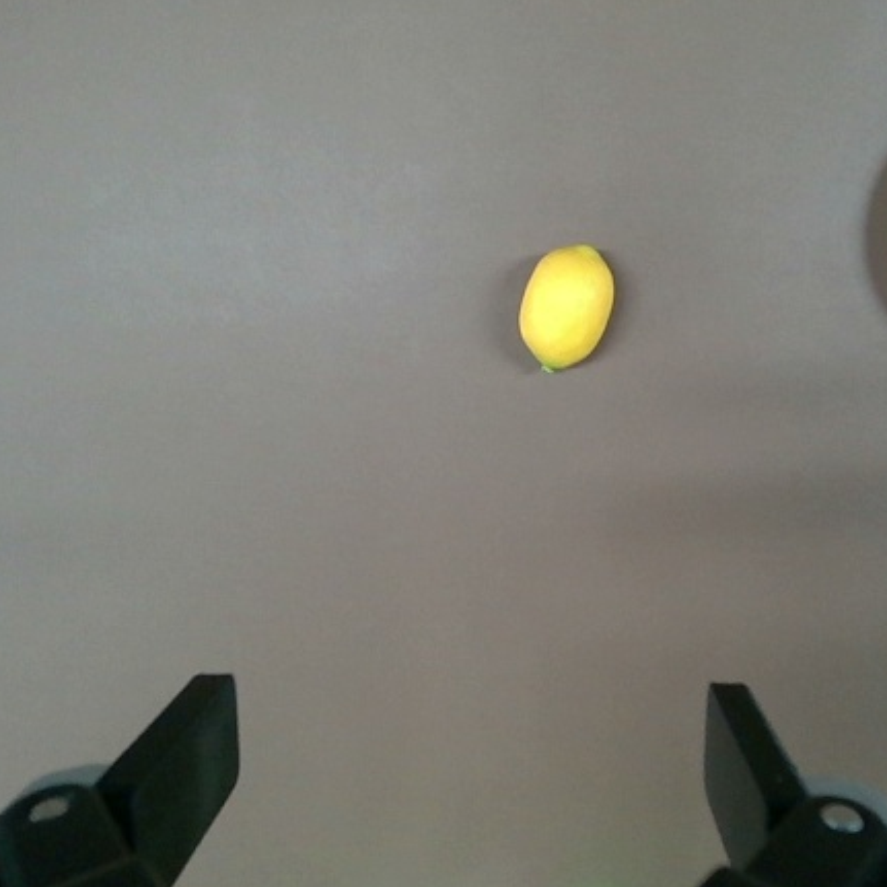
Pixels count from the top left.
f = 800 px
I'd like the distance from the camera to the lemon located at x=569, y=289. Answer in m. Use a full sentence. The z-distance from the camera to the lemon located at x=569, y=289 is 0.538 meters.
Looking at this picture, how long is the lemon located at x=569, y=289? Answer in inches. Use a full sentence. The maximum extent of the lemon located at x=569, y=289 is roughly 3.5 inches.
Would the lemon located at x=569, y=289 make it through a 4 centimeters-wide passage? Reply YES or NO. NO
